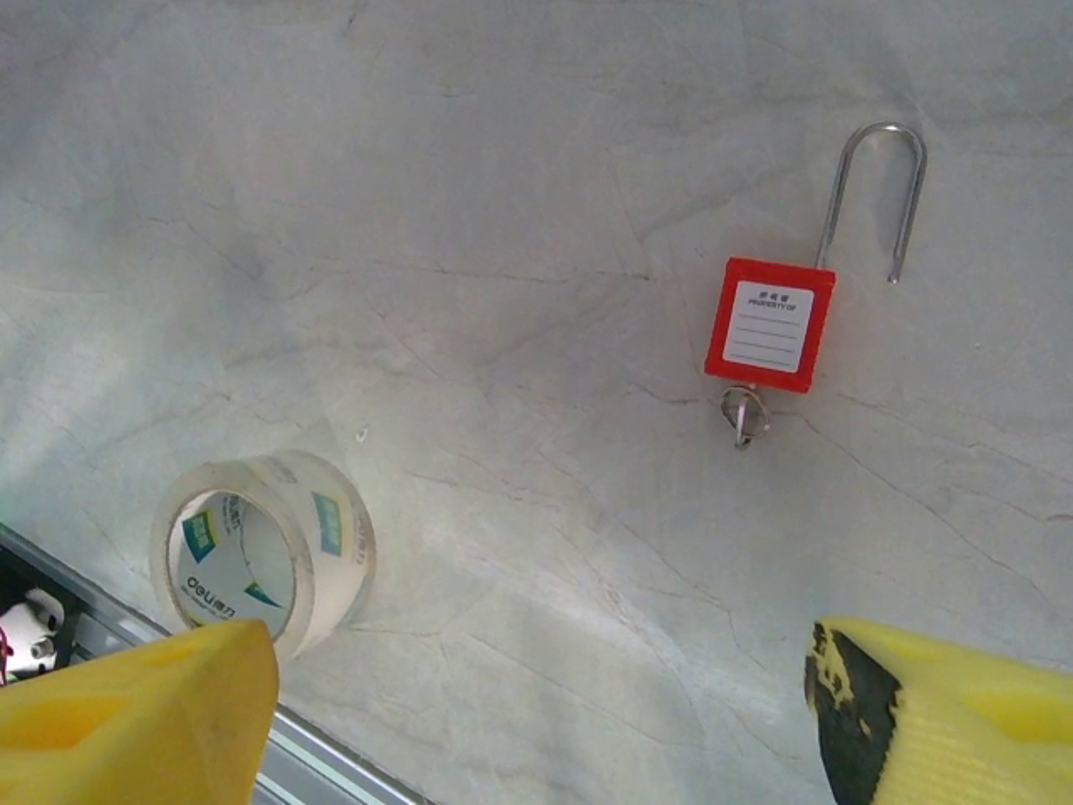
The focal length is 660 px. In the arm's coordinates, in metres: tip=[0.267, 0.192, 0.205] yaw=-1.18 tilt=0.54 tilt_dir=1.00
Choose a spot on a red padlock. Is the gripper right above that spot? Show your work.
Red padlock: pixel (770, 324)
Going straight down, the gripper lands at: (686, 475)
Gap right in the picture ≈ 0.033 m
Gap up in the picture ≈ 0.060 m
Picture right, in the arm's axes = (cos(yaw), sin(yaw)) = (cos(-1.18), sin(-1.18)) = (0.381, -0.925)
Picture up, in the arm's axes = (-sin(yaw), cos(yaw)) = (0.925, 0.381)
Move = gap right · picture right + gap up · picture up = 0.033 · (0.381, -0.925) + 0.060 · (0.925, 0.381) = (0.068, -0.008) m
New position = tip + move = (0.267, 0.192) + (0.068, -0.008) = (0.335, 0.184) m
Distance to move = √(0.068² + (-0.008)²) = 0.068 m
Lined up (within 0.02 m)? 0.068 ≥ 0.02, so no
